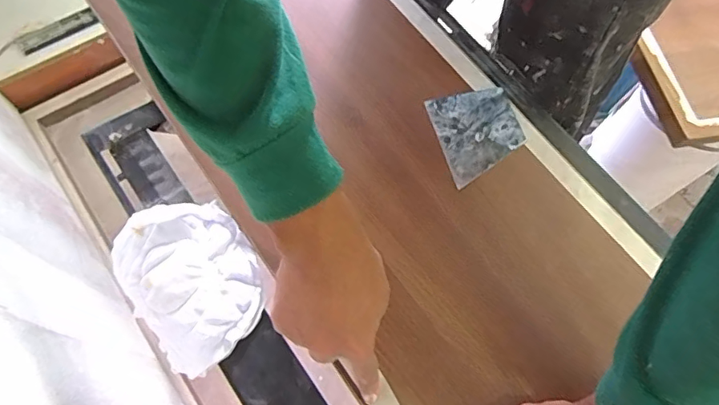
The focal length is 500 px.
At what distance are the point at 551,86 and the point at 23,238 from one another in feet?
2.482

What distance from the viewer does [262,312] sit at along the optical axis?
1.605 ft

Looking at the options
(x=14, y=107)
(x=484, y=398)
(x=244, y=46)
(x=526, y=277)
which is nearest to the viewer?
(x=244, y=46)

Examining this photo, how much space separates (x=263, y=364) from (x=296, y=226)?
0.706 feet

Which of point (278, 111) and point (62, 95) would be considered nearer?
point (278, 111)

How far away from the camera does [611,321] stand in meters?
0.483

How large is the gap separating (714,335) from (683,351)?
38 millimetres

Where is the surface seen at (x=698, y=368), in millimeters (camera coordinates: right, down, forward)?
(206, 101, 302)

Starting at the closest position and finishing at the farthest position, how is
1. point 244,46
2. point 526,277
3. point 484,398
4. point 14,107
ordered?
1. point 244,46
2. point 484,398
3. point 526,277
4. point 14,107

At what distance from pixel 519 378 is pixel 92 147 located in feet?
1.635

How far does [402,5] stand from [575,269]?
378mm

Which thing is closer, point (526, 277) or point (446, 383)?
point (446, 383)

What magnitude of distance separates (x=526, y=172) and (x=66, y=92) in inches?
41.48

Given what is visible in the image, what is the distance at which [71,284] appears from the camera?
78.1 centimetres

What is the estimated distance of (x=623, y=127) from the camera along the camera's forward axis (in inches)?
40.09

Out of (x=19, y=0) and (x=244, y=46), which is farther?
(x=19, y=0)

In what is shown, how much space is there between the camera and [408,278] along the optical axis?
49.7cm

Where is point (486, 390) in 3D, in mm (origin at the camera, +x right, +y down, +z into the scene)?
(116, 171, 456)

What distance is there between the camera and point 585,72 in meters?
0.615

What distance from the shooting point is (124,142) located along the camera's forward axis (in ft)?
1.845

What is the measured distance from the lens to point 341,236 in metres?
0.328

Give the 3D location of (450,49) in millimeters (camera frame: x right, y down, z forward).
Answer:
(112, -188, 614)

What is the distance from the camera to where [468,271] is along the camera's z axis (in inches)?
20.02
